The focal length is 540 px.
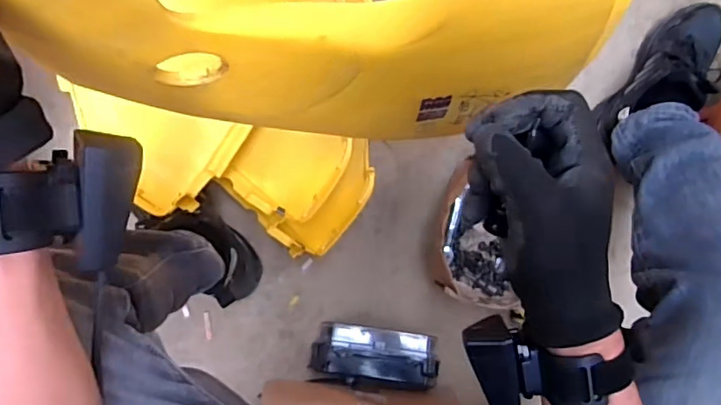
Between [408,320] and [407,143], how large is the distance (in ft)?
0.880

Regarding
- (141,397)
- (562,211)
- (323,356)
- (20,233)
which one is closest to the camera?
(20,233)

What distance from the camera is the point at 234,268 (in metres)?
0.726

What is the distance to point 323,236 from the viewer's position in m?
0.768

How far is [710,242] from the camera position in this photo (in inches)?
20.01

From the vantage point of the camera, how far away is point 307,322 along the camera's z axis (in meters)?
0.819

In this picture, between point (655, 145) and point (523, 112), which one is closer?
point (523, 112)

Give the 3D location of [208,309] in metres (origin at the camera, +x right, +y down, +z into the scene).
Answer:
(-0.221, 0.161, 0.815)

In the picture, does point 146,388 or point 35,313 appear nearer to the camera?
point 35,313

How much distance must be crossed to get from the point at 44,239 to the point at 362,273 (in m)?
0.592

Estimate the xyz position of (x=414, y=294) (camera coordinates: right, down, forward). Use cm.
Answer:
(8.5, 14.2, 81.9)

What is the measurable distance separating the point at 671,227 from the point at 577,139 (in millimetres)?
342

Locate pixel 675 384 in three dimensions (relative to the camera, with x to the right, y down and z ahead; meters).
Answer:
(0.265, 0.152, 0.420)

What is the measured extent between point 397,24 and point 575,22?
0.143 m

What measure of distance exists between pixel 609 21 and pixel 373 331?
51.5 centimetres

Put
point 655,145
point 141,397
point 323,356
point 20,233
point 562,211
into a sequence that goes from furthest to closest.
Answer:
point 323,356
point 655,145
point 141,397
point 562,211
point 20,233

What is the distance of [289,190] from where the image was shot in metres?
0.778

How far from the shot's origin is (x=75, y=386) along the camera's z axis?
0.941 ft

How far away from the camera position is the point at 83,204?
0.953ft

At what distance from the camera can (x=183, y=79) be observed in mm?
382

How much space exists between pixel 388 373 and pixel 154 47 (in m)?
0.580

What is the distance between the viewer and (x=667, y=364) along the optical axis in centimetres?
43.2

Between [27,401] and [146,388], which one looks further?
[146,388]
